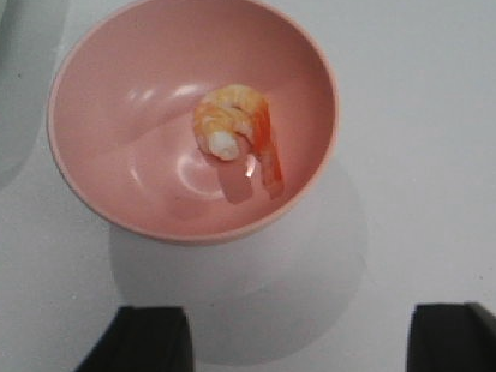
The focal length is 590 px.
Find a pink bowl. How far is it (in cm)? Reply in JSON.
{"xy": [131, 83], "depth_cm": 31.2}
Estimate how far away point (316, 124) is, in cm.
29.3
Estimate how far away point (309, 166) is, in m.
0.28
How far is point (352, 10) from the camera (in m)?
0.38
